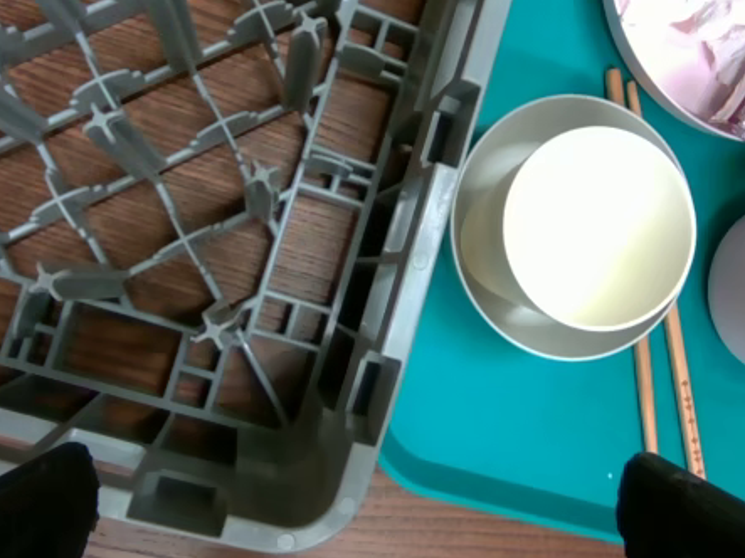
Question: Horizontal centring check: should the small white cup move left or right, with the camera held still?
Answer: Left

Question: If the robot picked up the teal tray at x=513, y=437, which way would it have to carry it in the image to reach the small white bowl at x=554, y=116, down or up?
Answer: Up

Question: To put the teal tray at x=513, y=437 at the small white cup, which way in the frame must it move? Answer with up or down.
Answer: Up

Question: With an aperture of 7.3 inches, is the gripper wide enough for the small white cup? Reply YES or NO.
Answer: YES

